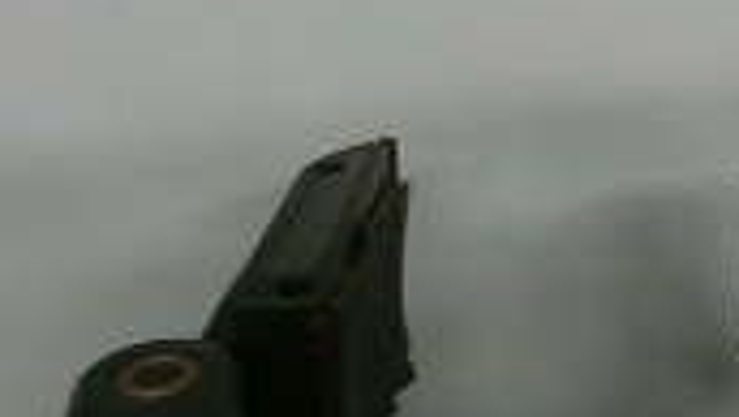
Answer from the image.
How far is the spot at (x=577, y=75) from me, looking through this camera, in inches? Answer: About 5.3 inches
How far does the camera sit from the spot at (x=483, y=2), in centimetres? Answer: About 14.3 centimetres
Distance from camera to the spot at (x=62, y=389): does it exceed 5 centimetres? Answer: Yes
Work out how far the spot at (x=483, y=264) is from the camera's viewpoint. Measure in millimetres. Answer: About 124 millimetres
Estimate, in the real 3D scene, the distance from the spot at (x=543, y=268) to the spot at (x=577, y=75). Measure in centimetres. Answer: About 3.2 centimetres
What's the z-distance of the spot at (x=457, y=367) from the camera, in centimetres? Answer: About 11.8 centimetres
